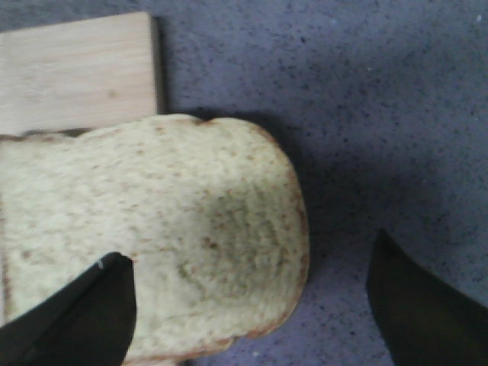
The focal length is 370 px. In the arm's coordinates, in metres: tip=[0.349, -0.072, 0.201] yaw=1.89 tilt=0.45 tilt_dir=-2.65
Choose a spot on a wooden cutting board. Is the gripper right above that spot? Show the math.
Wooden cutting board: pixel (76, 72)
Where the gripper would land: (261, 251)
Error right in the image: about -0.099 m
Error up in the image: about 0.096 m
Image right, in the arm's axes = (cos(yaw), sin(yaw)) = (cos(1.89), sin(1.89)) = (-0.314, 0.949)
Image up, in the arm's axes = (-sin(yaw), cos(yaw)) = (-0.949, -0.314)
Move = error right * image right + error up * image up = -0.099 * (-0.314, 0.949) + 0.096 * (-0.949, -0.314) = (-0.060, -0.124) m
Goal = tip + move = (0.349, -0.072) + (-0.060, -0.124) = (0.289, -0.196) m
Distance to move = sqrt((-0.060)^2 + (-0.124)^2) = 0.138 m
Lined up (within 0.02 m)? 0.138 >= 0.02, so no
